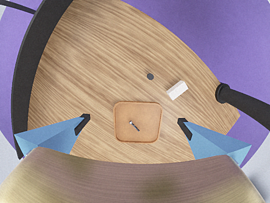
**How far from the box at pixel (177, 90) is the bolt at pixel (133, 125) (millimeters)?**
~210 millimeters

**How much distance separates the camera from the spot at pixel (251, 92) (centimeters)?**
~127.2 centimeters

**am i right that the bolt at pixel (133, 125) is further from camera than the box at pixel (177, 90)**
yep

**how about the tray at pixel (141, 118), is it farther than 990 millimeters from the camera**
nope

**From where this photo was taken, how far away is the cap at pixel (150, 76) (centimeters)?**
~35.2 centimeters

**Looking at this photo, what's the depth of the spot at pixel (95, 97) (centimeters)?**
~40.6 centimeters

